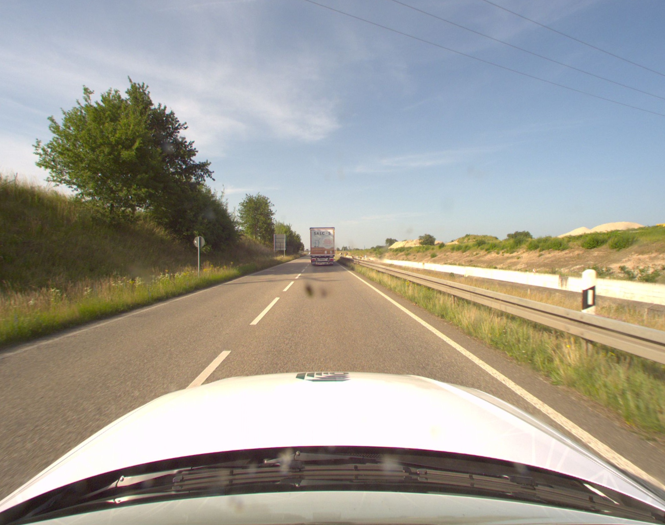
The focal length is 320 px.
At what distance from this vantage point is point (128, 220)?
19.4 meters

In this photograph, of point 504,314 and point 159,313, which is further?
point 159,313

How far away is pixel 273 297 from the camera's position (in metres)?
11.0

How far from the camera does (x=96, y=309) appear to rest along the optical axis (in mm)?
7882

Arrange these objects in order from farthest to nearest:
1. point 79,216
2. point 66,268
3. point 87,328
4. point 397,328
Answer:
1. point 79,216
2. point 66,268
3. point 87,328
4. point 397,328

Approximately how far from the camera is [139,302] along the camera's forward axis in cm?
964

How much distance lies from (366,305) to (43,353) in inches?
272

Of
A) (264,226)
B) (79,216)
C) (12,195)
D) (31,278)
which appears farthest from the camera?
(264,226)

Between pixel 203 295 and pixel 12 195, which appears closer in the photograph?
pixel 203 295

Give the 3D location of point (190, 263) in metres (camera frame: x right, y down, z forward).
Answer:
(-10.33, 0.08, 22.72)

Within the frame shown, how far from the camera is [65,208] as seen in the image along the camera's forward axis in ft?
55.9

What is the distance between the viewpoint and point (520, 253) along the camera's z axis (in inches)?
2970

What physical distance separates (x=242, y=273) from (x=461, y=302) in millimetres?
17165

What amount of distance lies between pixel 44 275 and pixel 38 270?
0.27 metres

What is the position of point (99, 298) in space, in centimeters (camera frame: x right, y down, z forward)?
(-655, 100, 878)

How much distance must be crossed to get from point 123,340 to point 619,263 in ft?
205

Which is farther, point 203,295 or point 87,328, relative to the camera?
point 203,295

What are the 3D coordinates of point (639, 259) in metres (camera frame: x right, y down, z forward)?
(42.74, -0.52, 47.29)

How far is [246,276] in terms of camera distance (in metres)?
21.4

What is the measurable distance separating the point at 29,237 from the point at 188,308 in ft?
26.5

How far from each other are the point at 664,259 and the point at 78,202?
208ft

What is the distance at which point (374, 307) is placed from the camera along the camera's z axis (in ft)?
29.2

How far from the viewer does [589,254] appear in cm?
5705
